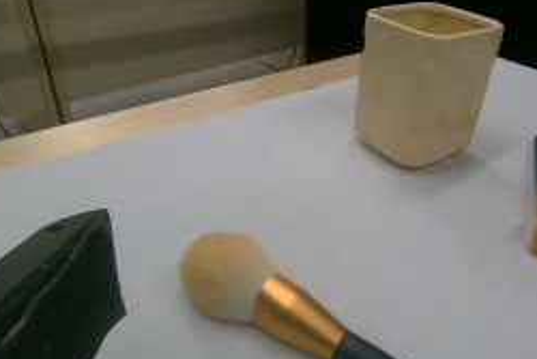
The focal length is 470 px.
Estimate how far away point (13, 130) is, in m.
1.355
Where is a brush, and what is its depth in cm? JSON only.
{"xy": [239, 291], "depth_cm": 22.9}
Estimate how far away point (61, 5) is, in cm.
128.9
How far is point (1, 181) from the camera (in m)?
0.339
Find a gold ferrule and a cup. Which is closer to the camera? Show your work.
Gold ferrule: at (288, 314), depth ≈ 22.3 cm
Cup: at (430, 41), depth ≈ 31.0 cm
Comparison: 22.3 < 31.0
Closer to the camera: gold ferrule
